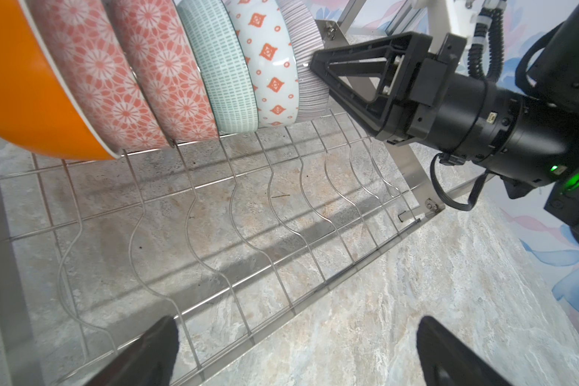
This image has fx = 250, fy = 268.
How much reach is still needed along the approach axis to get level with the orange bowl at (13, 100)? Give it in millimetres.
69 millimetres or so.

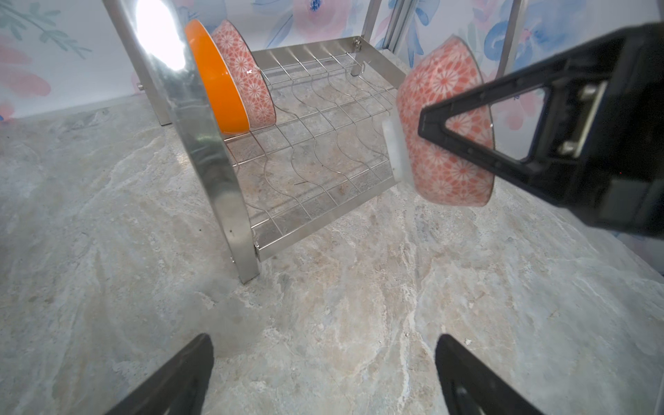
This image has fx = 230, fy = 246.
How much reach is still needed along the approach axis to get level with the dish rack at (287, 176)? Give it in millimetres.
267 millimetres or so.

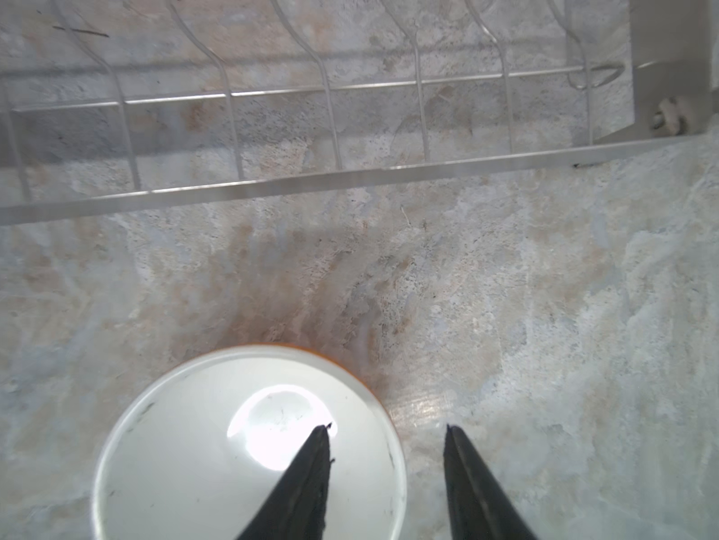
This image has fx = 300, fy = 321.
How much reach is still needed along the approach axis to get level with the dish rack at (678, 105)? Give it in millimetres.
72 millimetres or so.

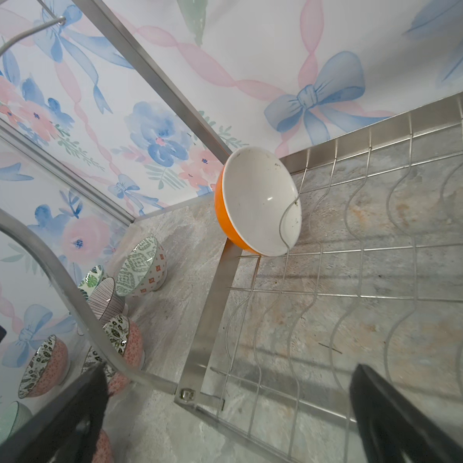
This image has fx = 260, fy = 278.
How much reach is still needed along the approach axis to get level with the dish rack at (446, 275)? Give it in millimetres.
114 millimetres or so.

